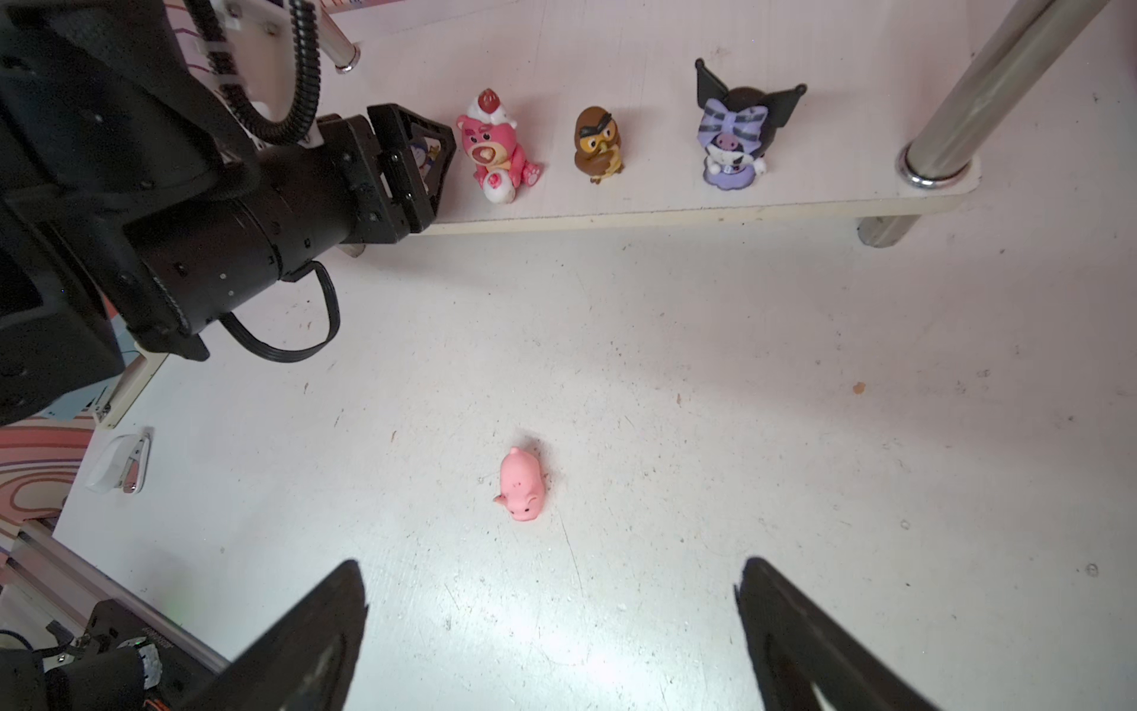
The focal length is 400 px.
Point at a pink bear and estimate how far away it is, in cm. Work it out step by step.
Location: (495, 144)
Endpoints: (472, 161), (516, 134)
Size in the image = sqrt((516 - 472)^2 + (161 - 134)^2) = 52 px
Physical size: about 3.4 cm
Depth = focal length * physical size / size in the image = 400 * 3.4 / 52 = 26.2 cm
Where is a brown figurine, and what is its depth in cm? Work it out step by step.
Location: (598, 144)
Endpoints: (575, 147), (621, 142)
Size in the image = sqrt((621 - 575)^2 + (147 - 142)^2) = 46 px
Physical size: about 3.0 cm
Depth = focal length * physical size / size in the image = 400 * 3.0 / 46 = 26.1 cm
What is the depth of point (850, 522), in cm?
24.5
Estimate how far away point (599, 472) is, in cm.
29.9
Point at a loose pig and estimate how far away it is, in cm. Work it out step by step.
Location: (522, 486)
Endpoints: (500, 480), (545, 489)
Size in the image = sqrt((545 - 500)^2 + (489 - 480)^2) = 46 px
Physical size: about 3.3 cm
Depth = focal length * physical size / size in the image = 400 * 3.3 / 46 = 28.7 cm
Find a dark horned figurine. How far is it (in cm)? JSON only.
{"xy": [732, 134], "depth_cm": 20.6}
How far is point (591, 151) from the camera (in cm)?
25.4
